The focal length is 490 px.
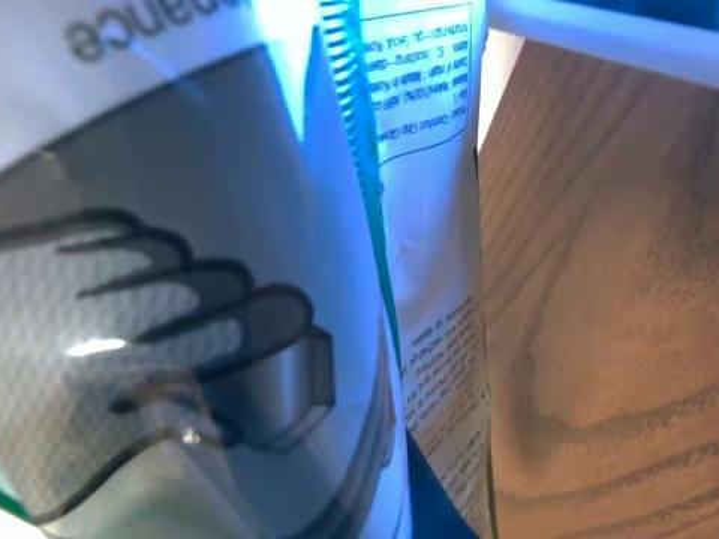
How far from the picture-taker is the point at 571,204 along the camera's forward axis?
0.191 meters

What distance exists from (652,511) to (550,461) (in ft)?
0.163

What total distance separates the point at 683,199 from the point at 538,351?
93 mm

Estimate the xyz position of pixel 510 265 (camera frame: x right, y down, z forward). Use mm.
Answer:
(70, -2, 228)

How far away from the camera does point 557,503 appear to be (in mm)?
222

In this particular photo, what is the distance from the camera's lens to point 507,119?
216 mm

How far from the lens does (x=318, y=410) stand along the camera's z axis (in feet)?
0.208

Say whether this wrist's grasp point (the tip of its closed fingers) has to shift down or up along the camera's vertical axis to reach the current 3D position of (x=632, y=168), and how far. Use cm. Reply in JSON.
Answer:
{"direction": "up", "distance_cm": 6.8}

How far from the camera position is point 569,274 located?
19.6 centimetres

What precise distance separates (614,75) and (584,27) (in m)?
0.095

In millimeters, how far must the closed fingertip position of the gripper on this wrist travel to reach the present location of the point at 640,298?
126

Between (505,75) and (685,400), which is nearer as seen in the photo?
(685,400)

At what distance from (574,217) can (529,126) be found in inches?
1.73

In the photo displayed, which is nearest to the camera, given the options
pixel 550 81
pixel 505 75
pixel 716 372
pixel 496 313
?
pixel 716 372

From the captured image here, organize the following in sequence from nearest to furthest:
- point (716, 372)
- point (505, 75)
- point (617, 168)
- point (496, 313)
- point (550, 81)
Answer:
point (716, 372) → point (617, 168) → point (550, 81) → point (505, 75) → point (496, 313)

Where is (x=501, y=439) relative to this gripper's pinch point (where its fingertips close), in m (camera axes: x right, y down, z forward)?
(0.076, 0.055, 0.159)

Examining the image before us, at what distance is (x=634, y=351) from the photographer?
17.5 cm

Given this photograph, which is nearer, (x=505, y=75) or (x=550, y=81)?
(x=550, y=81)

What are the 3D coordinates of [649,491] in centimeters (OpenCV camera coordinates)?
(10.5, 8.1, 17.7)

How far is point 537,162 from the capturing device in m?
0.204

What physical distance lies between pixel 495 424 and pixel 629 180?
14.7 centimetres

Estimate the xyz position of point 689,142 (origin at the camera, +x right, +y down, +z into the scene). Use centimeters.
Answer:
(9.9, -3.8, 14.6)

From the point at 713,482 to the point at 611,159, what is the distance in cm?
11.1

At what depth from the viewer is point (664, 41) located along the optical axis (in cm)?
7.7

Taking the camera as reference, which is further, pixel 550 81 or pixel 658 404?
pixel 550 81

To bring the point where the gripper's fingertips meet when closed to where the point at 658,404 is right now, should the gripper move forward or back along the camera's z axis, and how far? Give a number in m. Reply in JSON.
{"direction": "forward", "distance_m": 0.073}

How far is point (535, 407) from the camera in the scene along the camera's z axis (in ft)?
0.743
